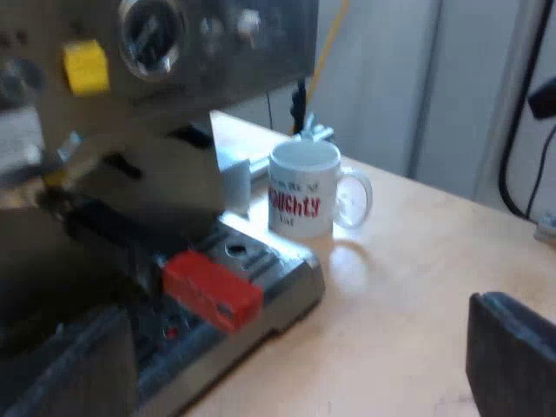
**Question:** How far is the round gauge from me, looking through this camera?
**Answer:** 277 millimeters

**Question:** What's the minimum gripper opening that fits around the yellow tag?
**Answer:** 21 millimeters

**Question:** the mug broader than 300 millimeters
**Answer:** no

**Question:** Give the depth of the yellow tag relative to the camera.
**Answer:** 247 millimeters

